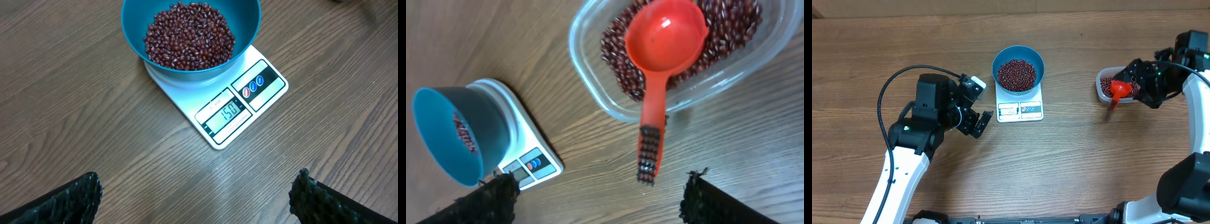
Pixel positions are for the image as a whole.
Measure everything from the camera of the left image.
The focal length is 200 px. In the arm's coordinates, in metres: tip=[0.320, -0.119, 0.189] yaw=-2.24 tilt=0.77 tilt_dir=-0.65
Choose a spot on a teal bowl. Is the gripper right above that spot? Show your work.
Teal bowl: pixel (249, 18)
Going straight down, the gripper lands at: (201, 181)
Offset right in the picture ~ 0.062 m
Offset up in the picture ~ 0.202 m
Picture right, in the arm's axes = (cos(yaw), sin(yaw)) = (cos(-2.24), sin(-2.24)) = (-0.620, -0.784)
Picture up, in the arm's axes = (-sin(yaw), cos(yaw)) = (0.784, -0.620)
Move = offset right * picture right + offset up * picture up = 0.062 * (-0.620, -0.784) + 0.202 * (0.784, -0.620) = (0.120, -0.174) m
New position = tip + move = (0.320, -0.119) + (0.120, -0.174) = (0.440, -0.293) m
Length of the move = sqrt(0.120**2 + (-0.174)**2) = 0.211 m
Lined up (within 0.02 m)? 0.211 >= 0.02, so no
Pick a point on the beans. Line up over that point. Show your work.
Beans: pixel (189, 34)
Going straight down, the gripper lands at: (201, 181)
Offset right in the picture ~ -0.018 m
Offset up in the picture ~ 0.196 m
Picture right, in the arm's axes = (cos(yaw), sin(yaw)) = (cos(-2.24), sin(-2.24)) = (-0.620, -0.784)
Picture up, in the arm's axes = (-sin(yaw), cos(yaw)) = (0.784, -0.620)
Move = offset right * picture right + offset up * picture up = -0.018 * (-0.620, -0.784) + 0.196 * (0.784, -0.620) = (0.165, -0.107) m
New position = tip + move = (0.320, -0.119) + (0.165, -0.107) = (0.485, -0.226) m
Length of the move = sqrt(0.165**2 + (-0.107)**2) = 0.197 m
Already lined up (within 0.02 m)? 0.197 >= 0.02, so no
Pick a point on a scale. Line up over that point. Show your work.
Scale: pixel (239, 99)
Going straight down, the gripper lands at: (201, 181)
Offset right in the picture ~ 0.055 m
Offset up in the picture ~ 0.115 m
Picture right, in the arm's axes = (cos(yaw), sin(yaw)) = (cos(-2.24), sin(-2.24)) = (-0.620, -0.784)
Picture up, in the arm's axes = (-sin(yaw), cos(yaw)) = (0.784, -0.620)
Move = offset right * picture right + offset up * picture up = 0.055 * (-0.620, -0.784) + 0.115 * (0.784, -0.620) = (0.056, -0.114) m
New position = tip + move = (0.320, -0.119) + (0.056, -0.114) = (0.376, -0.233) m
Length of the move = sqrt(0.056**2 + (-0.114)**2) = 0.127 m
Already lined up (within 0.02 m)? 0.127 >= 0.02, so no
